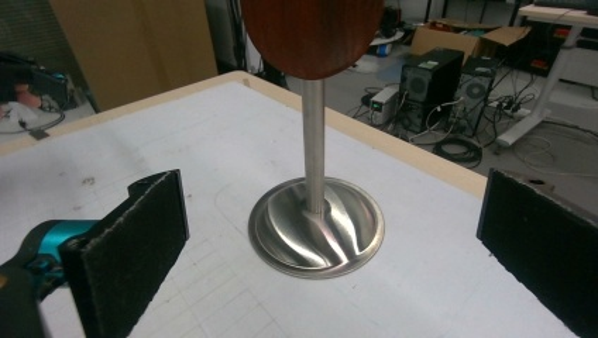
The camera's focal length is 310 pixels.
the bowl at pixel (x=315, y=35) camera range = 6.5 inches
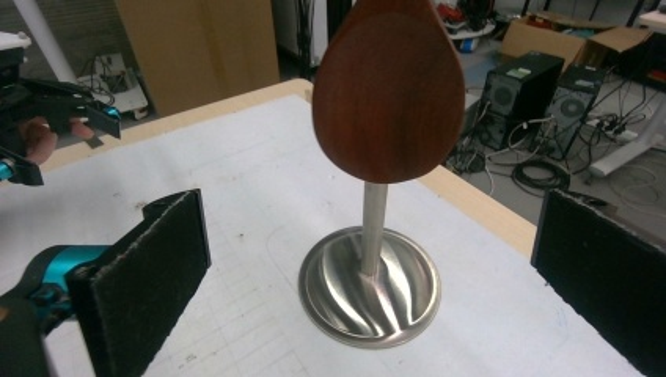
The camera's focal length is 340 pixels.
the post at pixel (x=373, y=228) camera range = 11.8 inches
